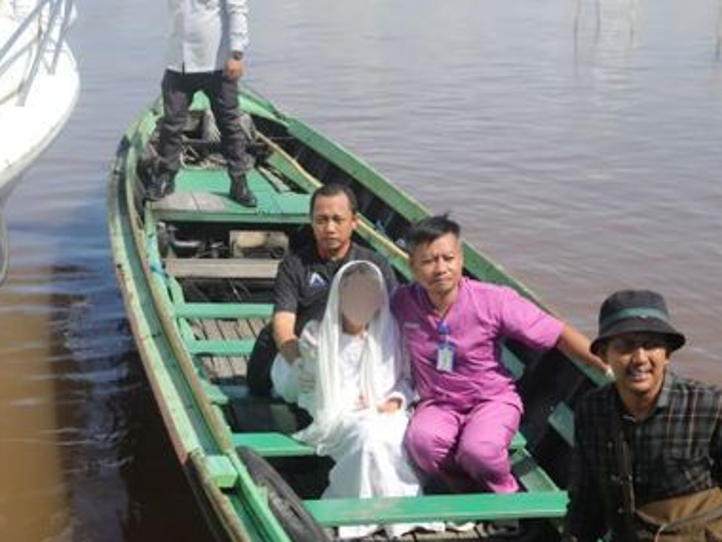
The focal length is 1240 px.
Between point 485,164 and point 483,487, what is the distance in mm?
8582

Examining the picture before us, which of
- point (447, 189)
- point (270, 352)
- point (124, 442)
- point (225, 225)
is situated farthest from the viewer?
point (447, 189)

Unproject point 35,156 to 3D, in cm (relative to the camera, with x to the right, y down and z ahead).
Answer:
(-180, -63, 697)

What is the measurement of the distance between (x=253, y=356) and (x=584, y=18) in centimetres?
2043

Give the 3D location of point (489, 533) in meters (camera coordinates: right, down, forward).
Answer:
(0.49, 1.00, 4.68)

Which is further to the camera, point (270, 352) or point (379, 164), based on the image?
point (379, 164)

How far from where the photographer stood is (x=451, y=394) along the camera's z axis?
4.71m

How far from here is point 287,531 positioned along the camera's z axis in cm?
410

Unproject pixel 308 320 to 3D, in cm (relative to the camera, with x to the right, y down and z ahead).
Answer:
(-22, 20, 513)

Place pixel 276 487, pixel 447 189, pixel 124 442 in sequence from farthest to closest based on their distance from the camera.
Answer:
1. pixel 447 189
2. pixel 124 442
3. pixel 276 487

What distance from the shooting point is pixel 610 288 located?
9.23m

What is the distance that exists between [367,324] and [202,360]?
1.55 meters

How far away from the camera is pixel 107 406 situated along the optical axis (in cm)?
714

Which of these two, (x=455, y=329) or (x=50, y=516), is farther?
(x=50, y=516)

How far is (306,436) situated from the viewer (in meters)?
4.91

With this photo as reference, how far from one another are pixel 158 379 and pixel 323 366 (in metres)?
0.86

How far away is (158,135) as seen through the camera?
27.8 feet

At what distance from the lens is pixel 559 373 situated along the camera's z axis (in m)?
5.20

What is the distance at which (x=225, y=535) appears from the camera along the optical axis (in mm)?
4151

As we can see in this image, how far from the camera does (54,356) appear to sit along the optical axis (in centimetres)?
786

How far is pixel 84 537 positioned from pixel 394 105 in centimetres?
1095

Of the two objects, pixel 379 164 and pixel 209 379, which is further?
pixel 379 164

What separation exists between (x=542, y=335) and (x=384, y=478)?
796 millimetres
